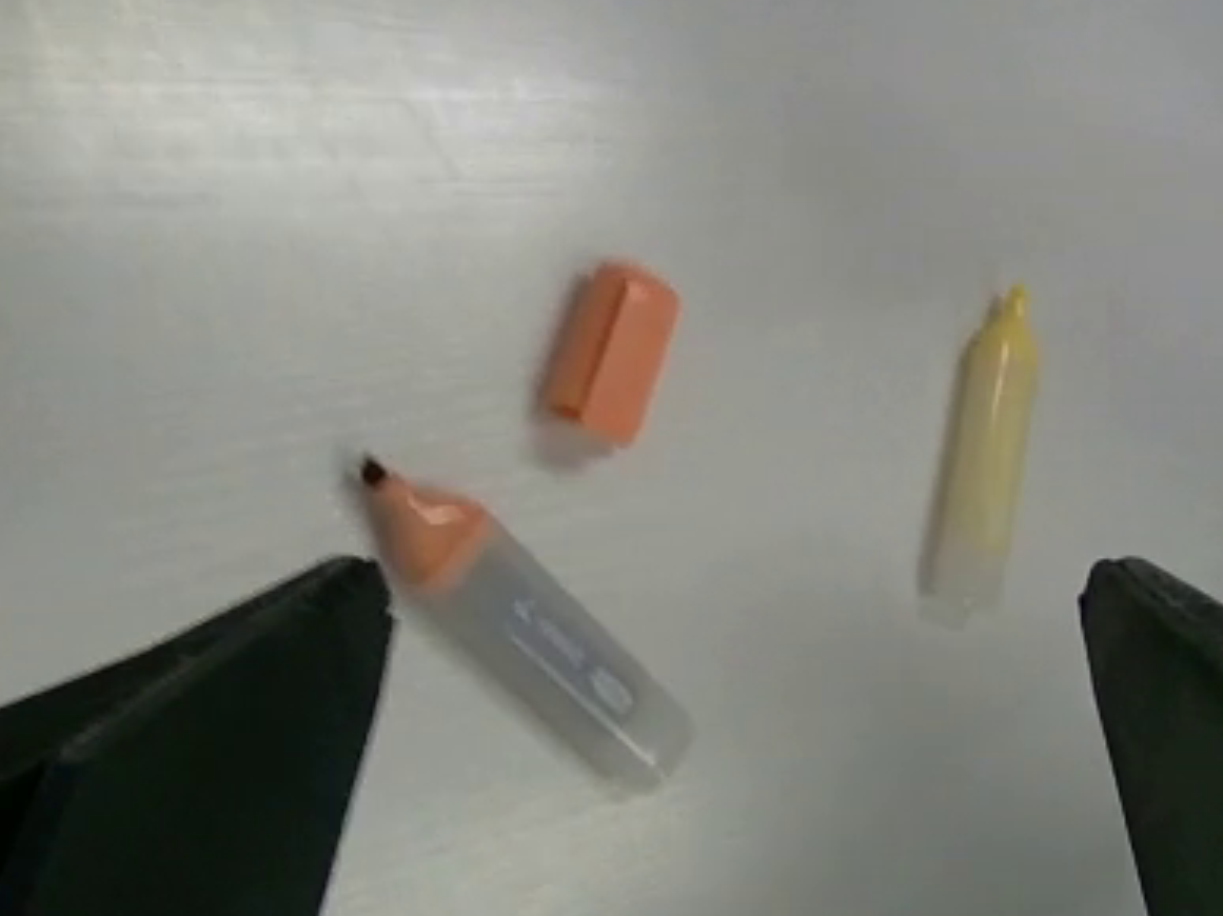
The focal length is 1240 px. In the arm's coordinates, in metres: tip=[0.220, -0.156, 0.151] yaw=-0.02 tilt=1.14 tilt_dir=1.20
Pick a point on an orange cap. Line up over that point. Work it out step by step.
Orange cap: at (605, 367)
Where the gripper would land: (346, 597)
Offset right in the image ≈ 0.054 m
Offset up in the image ≈ 0.054 m
Image right, in the arm's axes = (cos(yaw), sin(yaw)) = (cos(-0.02), sin(-0.02)) = (1.000, -0.020)
Image up, in the arm's axes = (-sin(yaw), cos(yaw)) = (0.020, 1.000)
Move = offset right * image right + offset up * image up = 0.054 * (1.000, -0.020) + 0.054 * (0.020, 1.000) = (0.055, 0.053) m
New position = tip + move = (0.220, -0.156) + (0.055, 0.053) = (0.275, -0.103) m
Length of the move = sqrt(0.055^2 + 0.053^2) = 0.076 m
Lined up before moving (within 0.02 m)? 0.076 >= 0.02, so no
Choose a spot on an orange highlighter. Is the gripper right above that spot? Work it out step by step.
Orange highlighter: at (466, 570)
Where the gripper would land: (346, 597)
Offset right in the image ≈ 0.024 m
Offset up in the image ≈ 0.006 m
Image right, in the arm's axes = (cos(yaw), sin(yaw)) = (cos(-0.02), sin(-0.02)) = (1.000, -0.020)
Image up, in the arm's axes = (-sin(yaw), cos(yaw)) = (0.020, 1.000)
Move = offset right * image right + offset up * image up = 0.024 * (1.000, -0.020) + 0.006 * (0.020, 1.000) = (0.024, 0.006) m
New position = tip + move = (0.220, -0.156) + (0.024, 0.006) = (0.244, -0.150) m
Length of the move = sqrt(0.024^2 + 0.006^2) = 0.025 m
Lined up (within 0.02 m)? 0.025 >= 0.02, so no
